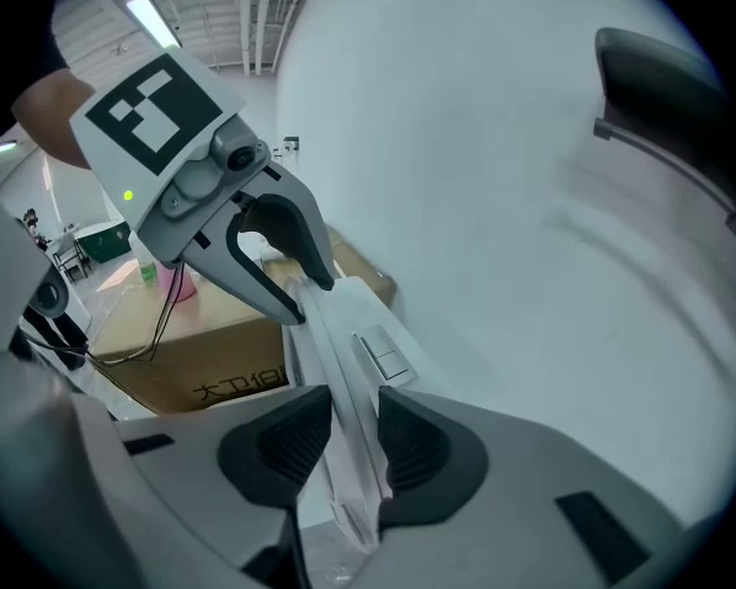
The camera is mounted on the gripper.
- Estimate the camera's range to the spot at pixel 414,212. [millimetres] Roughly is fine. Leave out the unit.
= 369
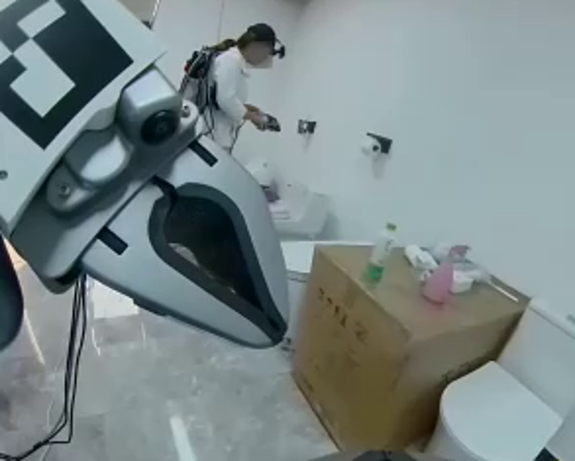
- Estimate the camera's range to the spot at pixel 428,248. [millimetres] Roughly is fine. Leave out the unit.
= 1250
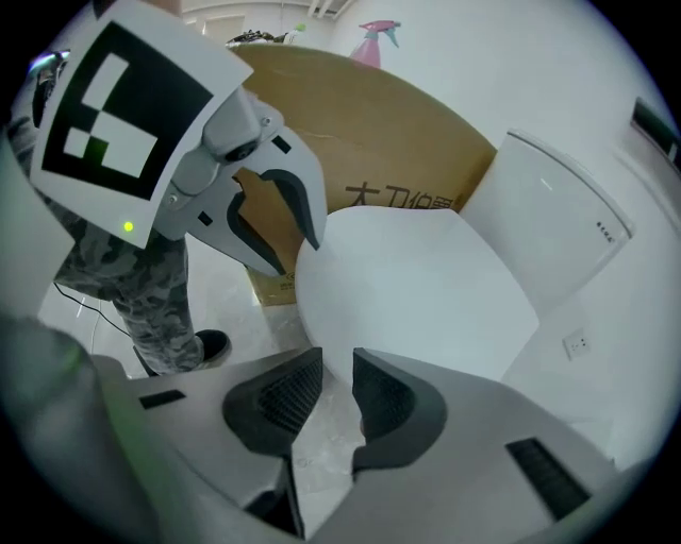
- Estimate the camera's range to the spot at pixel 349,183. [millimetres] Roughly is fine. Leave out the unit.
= 293
